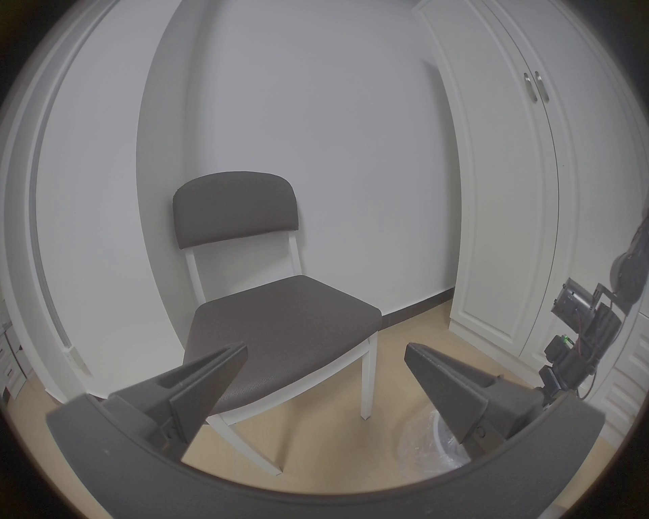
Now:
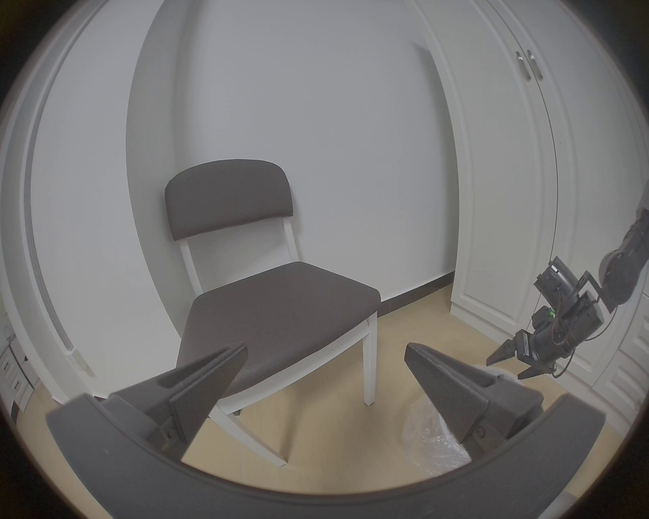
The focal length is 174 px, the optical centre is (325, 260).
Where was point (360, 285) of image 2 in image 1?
[362, 303]
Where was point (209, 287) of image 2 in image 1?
[212, 297]
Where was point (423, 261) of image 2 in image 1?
[424, 277]
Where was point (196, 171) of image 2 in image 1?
[205, 181]
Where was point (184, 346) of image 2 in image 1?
[188, 356]
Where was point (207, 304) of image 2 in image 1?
[210, 314]
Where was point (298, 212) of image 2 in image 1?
[303, 225]
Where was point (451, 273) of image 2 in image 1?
[451, 289]
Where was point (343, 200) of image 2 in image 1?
[348, 216]
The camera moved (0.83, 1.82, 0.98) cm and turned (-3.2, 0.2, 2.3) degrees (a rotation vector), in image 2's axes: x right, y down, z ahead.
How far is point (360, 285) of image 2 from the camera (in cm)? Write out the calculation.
In image 1: (362, 303)
Lens distortion: small
Corrected for the turn = (362, 303) rotated by (3.2, -0.2, -2.3) degrees = (362, 291)
Disparity in y = 291 - 285 = 6 px, too small to triangulate
Depth by eye ≈ 37.6 cm
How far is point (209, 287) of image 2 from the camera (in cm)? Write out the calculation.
In image 1: (212, 297)
Lens distortion: too large to triangulate
Depth by eye ≈ 58.3 cm
